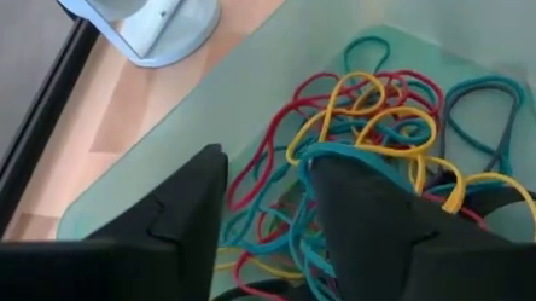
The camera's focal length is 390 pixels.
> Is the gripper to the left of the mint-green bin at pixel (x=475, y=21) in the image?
yes
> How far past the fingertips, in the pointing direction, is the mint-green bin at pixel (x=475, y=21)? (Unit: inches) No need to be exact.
Approx. 6 inches.
